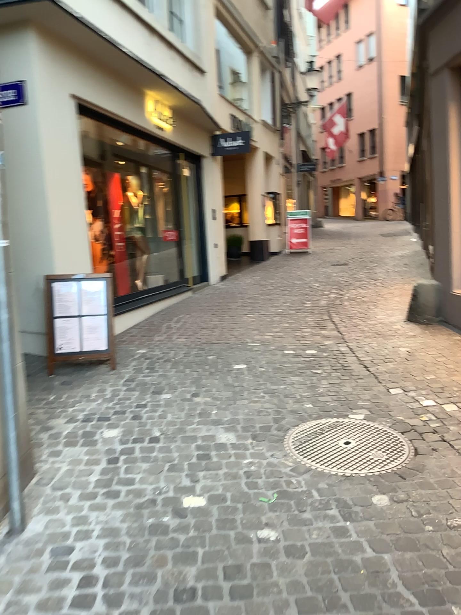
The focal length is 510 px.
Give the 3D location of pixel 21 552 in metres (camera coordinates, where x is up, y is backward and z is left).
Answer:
(-1.04, -2.12, 0.86)

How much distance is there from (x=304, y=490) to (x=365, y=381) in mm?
1674

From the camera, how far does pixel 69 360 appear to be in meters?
4.47

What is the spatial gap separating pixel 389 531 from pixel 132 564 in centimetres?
106

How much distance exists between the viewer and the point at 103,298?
14.8 feet

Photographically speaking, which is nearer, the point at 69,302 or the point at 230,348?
the point at 69,302

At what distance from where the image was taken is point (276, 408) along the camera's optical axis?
11.6 ft

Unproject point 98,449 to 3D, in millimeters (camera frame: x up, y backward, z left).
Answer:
(-859, -2969, 758)

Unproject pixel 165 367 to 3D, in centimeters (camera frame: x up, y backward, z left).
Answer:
(-58, -444, 55)

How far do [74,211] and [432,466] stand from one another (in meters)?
3.82

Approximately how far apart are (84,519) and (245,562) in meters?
0.78

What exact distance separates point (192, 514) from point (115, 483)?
0.49m

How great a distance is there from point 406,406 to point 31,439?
2437mm

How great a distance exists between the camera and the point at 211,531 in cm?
220

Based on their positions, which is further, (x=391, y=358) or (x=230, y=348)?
(x=230, y=348)

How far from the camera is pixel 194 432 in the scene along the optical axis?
3172 mm

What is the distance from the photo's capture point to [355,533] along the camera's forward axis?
2.15 m

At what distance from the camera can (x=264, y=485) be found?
2.56 meters

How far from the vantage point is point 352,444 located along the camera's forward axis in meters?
2.96

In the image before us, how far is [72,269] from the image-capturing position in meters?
4.96
